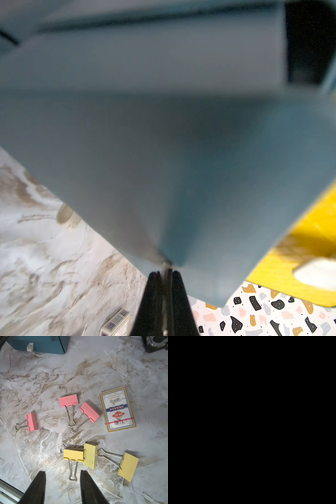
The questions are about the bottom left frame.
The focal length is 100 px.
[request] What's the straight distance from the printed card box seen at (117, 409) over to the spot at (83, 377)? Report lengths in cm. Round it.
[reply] 12
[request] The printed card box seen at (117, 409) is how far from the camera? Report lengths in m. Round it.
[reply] 0.25
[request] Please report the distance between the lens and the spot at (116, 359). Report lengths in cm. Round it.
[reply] 27
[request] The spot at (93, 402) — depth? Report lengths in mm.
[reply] 270
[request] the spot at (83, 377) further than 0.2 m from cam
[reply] yes
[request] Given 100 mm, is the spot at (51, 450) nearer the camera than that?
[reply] no
